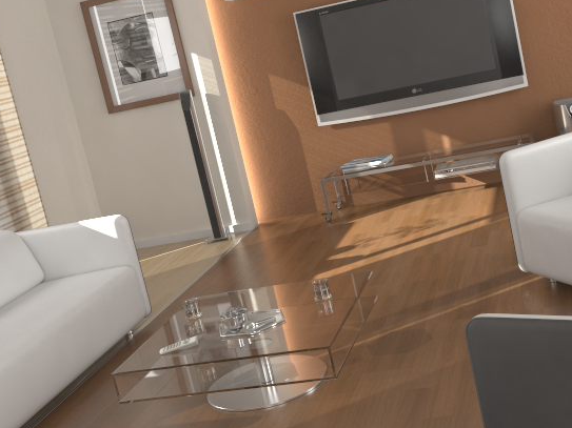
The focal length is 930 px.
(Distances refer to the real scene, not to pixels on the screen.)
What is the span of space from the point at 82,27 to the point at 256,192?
6.12ft

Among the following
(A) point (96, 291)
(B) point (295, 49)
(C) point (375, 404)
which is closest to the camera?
(C) point (375, 404)

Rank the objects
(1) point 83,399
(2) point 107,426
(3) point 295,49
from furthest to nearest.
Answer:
(3) point 295,49 > (1) point 83,399 > (2) point 107,426

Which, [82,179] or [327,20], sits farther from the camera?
[82,179]

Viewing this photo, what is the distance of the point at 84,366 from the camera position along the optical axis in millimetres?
4583

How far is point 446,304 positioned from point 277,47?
3246 mm

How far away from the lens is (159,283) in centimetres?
628

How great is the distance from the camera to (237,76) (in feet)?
23.9

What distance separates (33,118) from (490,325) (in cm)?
523

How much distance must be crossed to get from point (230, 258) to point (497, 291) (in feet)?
8.02

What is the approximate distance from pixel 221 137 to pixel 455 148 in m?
1.78

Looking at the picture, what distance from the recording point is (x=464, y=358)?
12.6ft

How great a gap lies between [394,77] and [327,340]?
3729 millimetres

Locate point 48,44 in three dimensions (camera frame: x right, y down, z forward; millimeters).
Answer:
(-1830, -1312, 7244)

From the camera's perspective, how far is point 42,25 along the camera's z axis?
7.20 metres

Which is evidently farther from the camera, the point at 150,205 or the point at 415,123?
the point at 150,205

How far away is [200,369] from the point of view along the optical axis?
153 inches

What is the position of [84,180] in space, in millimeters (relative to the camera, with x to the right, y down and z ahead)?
(-1589, -269, 7449)

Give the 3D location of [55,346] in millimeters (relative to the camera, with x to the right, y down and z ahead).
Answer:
(-1059, 608, 4363)

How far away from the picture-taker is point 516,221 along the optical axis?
4.47 meters

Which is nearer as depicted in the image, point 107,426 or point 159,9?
point 107,426

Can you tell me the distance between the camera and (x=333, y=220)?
6956 mm

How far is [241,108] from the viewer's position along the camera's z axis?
7343 millimetres
